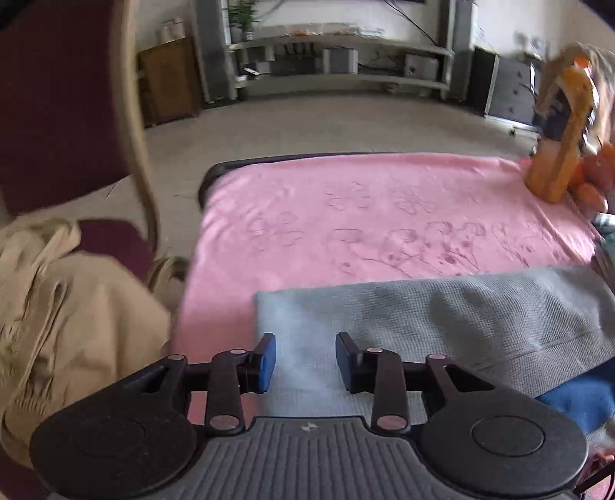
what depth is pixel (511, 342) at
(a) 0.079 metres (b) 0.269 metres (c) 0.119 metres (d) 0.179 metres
d

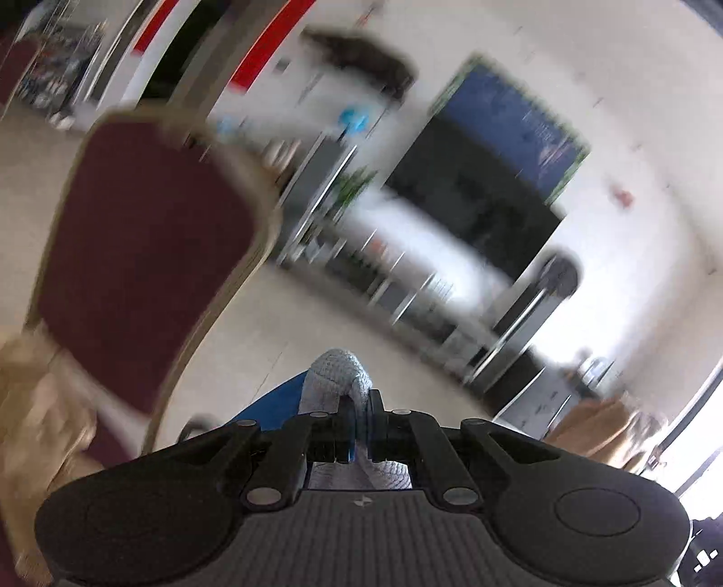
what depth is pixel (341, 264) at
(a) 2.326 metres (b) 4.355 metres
a

